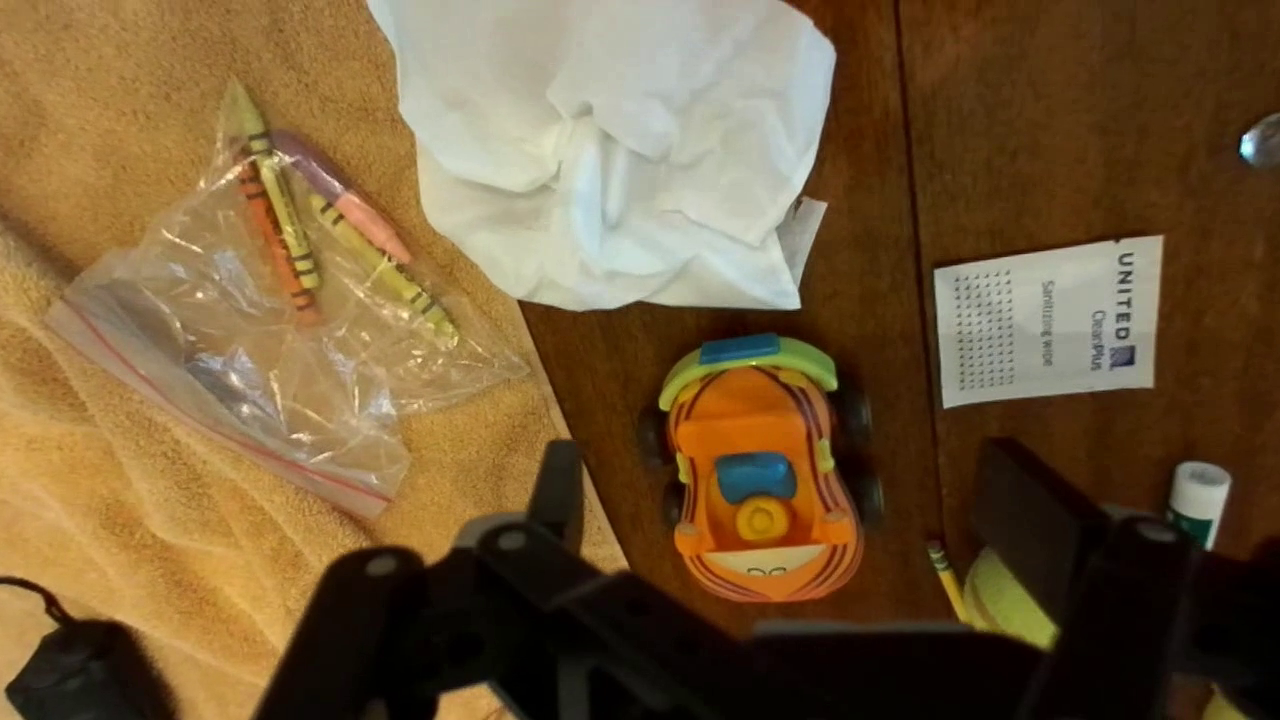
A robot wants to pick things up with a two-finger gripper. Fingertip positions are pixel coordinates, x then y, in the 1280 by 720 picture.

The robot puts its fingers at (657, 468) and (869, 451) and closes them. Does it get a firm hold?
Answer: Yes

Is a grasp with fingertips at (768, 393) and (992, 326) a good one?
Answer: No

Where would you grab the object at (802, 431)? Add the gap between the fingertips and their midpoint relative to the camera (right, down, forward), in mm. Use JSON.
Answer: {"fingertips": [[651, 489], [856, 454]], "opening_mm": 90, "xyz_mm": [45, 46, 313]}

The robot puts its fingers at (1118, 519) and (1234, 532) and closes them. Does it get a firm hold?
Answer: No

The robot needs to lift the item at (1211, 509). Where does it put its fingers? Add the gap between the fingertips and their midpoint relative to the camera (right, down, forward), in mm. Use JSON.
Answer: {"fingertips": [[1142, 484], [1241, 487]], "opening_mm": 37, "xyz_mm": [233, 51, 313]}

